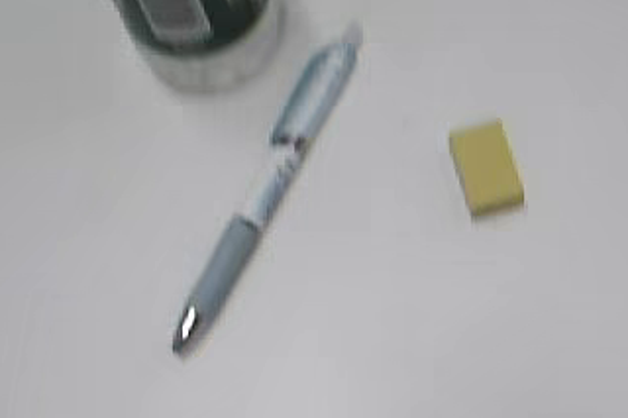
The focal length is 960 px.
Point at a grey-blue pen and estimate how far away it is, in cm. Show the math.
Location: (326, 75)
Endpoints: (177, 353), (353, 26)
Span in pixels = √((353 - 177)² + (353 - 26)²) = 371 px
Actual span ≈ 15.1 cm
Depth = focal length · actual span / span in pixels = 960 · 15.1 / 371 = 39.1 cm
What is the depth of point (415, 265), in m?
0.36
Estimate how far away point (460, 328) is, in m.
0.36
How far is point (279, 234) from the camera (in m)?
0.37
